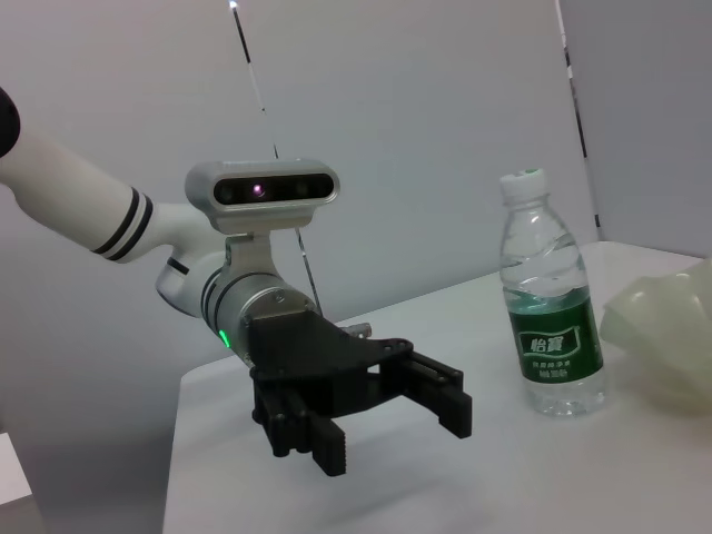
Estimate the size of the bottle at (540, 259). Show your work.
Physical size ≈ 17.7 cm
Edges: (524, 172), (569, 416)
Apparent size = √((569 - 524)² + (416 - 172)²) = 248 px
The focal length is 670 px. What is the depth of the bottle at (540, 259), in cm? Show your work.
Distance = focal length × physical size / apparent size = 670 × 17.7 / 248 = 47.8 cm
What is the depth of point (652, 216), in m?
0.82
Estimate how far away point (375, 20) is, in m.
0.85
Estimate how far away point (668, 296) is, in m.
0.55
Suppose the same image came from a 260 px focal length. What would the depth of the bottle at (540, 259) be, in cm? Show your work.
Distance = focal length × physical size / apparent size = 260 × 17.7 / 248 = 18.6 cm
